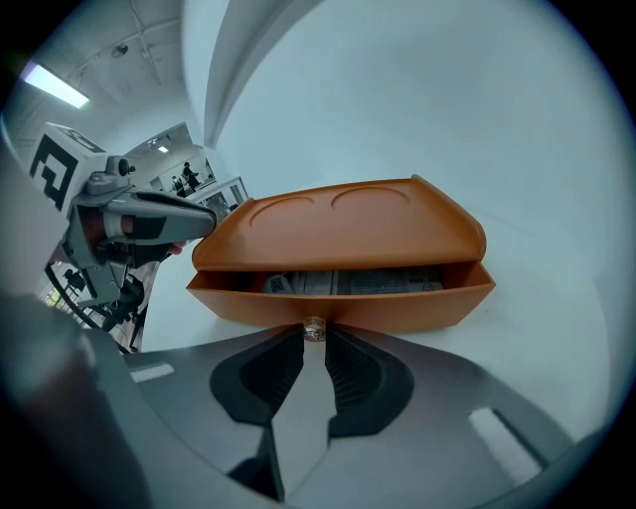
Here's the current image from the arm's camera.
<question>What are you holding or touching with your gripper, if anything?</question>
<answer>A small, shiny round knob</answer>
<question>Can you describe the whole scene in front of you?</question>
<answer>An orange-brown container with a partly raised lid sits on a white surface, with some greyish items visible inside. My two dark fingertips are in front of it, at a small round knob. On the left there is another gripper-like device with a black-and-white marker, and a room with ceiling lights beyond it.</answer>
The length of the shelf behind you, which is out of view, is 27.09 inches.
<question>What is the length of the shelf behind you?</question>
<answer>27.09 inches</answer>
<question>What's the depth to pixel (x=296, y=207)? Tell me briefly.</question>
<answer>Roughly 173mm.</answer>
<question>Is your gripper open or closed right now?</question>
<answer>Nearly closed</answer>
